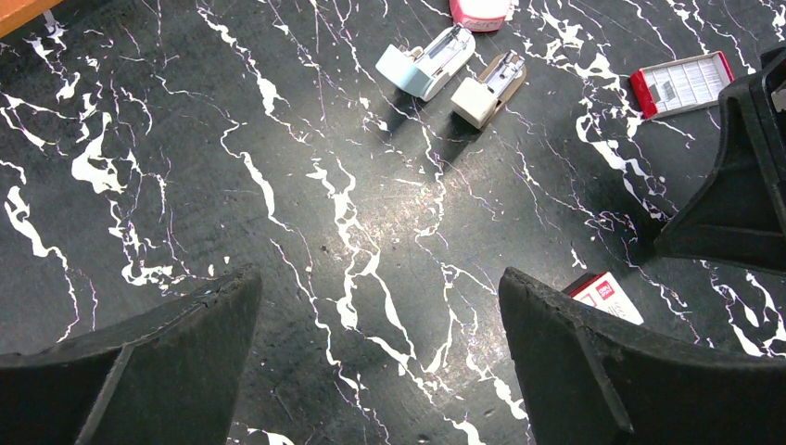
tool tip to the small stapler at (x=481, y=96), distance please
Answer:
4.8 in
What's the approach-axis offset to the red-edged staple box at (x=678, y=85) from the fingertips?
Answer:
7.4 in
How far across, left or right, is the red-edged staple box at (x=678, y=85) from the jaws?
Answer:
right: 8.7 in
